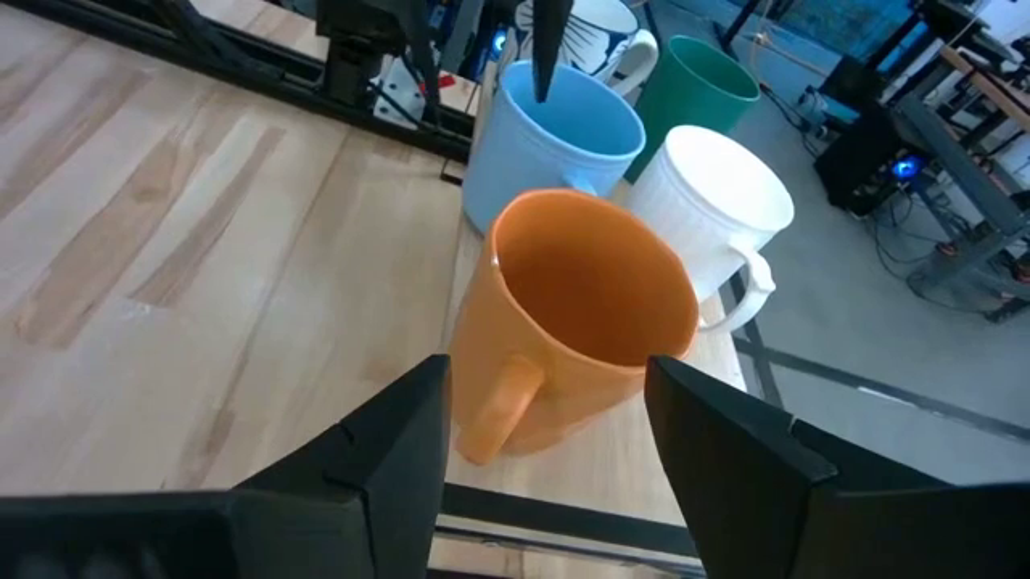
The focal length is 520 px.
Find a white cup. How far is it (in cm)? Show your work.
Location: (710, 198)
Edge pixels: (668, 133), (766, 297)
Size in pixels = sqrt((766 - 668)^2 + (297 - 133)^2) = 191 px
True size ≈ 10.8 cm
Depth = focal length * true size / size in pixels = 520 * 10.8 / 191 = 29.4 cm
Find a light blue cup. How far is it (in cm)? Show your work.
Location: (531, 134)
Edge pixels: (484, 133), (615, 182)
Size in pixels = sqrt((615 - 484)^2 + (182 - 133)^2) = 140 px
True size ≈ 7.5 cm
Depth = focal length * true size / size in pixels = 520 * 7.5 / 140 = 27.9 cm
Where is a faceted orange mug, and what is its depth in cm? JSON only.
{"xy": [581, 303], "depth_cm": 24.4}
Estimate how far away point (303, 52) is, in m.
0.610
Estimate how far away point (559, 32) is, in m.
0.255
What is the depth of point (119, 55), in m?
0.510
